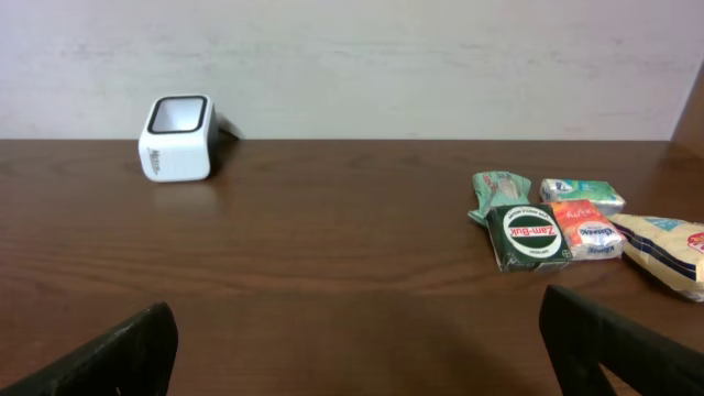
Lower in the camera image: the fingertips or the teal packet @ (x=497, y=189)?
the fingertips

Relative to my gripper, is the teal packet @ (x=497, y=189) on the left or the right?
right

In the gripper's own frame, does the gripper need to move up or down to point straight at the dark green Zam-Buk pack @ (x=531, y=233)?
down

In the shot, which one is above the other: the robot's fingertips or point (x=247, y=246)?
point (x=247, y=246)

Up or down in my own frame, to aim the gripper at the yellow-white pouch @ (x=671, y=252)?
down

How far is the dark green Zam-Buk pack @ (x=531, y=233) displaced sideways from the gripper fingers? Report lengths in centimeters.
17.4cm to the right

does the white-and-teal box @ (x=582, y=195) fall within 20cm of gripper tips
no

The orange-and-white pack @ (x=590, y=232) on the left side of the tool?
no

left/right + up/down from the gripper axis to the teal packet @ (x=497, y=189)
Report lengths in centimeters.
17.1cm to the right, 9.4cm down

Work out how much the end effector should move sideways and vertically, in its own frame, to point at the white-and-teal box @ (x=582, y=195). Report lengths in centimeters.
26.8cm to the right, 9.7cm down

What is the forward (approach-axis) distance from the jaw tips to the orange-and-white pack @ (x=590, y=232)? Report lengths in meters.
around 0.232m

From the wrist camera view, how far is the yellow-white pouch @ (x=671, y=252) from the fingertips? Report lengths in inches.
around 13.0in

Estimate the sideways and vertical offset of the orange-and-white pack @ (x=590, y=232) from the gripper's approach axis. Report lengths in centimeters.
23.6cm to the right, 10.6cm down

